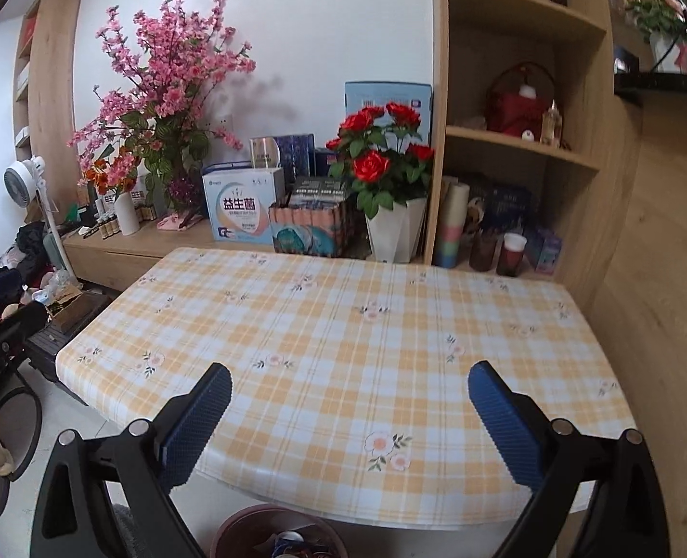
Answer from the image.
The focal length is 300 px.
Need the camera-distance difference: the spot at pixel (122, 182) minus the spot at pixel (150, 399). Round it.
Answer:
~60 cm
How far away from the viewer does the spot at pixel (190, 285) sit? Round it.
Answer:
~69 cm
Say the depth of the spot at pixel (294, 343). Round it.
Answer:
~52 cm
What depth does the camera see the spot at pixel (455, 469) at? Round it.
Answer:
~31 cm
Looking at this photo, what's the depth of the spot at pixel (524, 87)? Round it.
Answer:
~61 cm
Determine the distance from the spot at pixel (112, 372) to the spot at pixel (524, 87). Round it.
Answer:
~124 cm
what depth is the spot at pixel (112, 372) at
Round it.
Answer:
~43 cm
Next, the distance between the spot at pixel (455, 469) and the spot at pixel (122, 182). Round it.
Answer:
~148 cm
